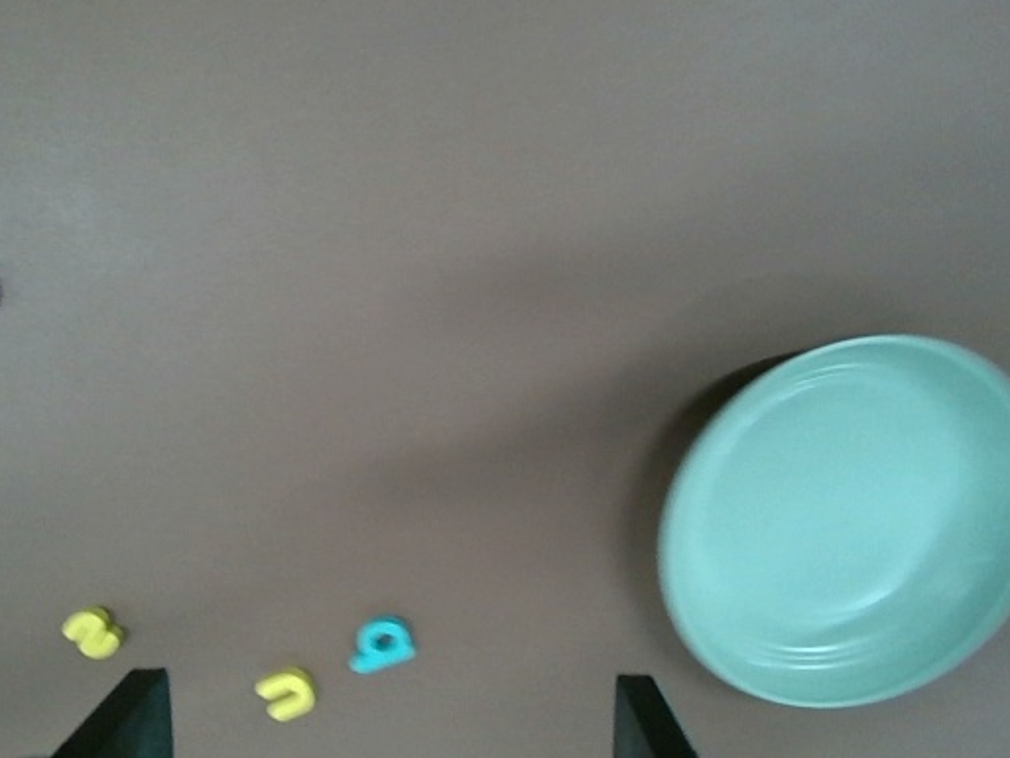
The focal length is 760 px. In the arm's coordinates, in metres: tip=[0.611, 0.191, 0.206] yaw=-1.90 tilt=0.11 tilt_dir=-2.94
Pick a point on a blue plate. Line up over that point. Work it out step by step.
Blue plate: pixel (853, 534)
Where the gripper would land: (397, 444)
Error right in the image ≈ 0.238 m
Error up in the image ≈ -0.057 m
Image right, in the arm's axes = (cos(yaw), sin(yaw)) = (cos(-1.90), sin(-1.90)) = (-0.323, -0.946)
Image up, in the arm's axes = (-sin(yaw), cos(yaw)) = (0.946, -0.323)
Move = error right * image right + error up * image up = 0.238 * (-0.323, -0.946) + (-0.057) * (0.946, -0.323) = (-0.131, -0.207) m
New position = tip + move = (0.611, 0.191) + (-0.131, -0.207) = (0.480, -0.016) m
Length of the move = sqrt((-0.131)^2 + (-0.207)^2) = 0.245 m
Lined up before moving (within 0.02 m)? 0.245 >= 0.02, so no
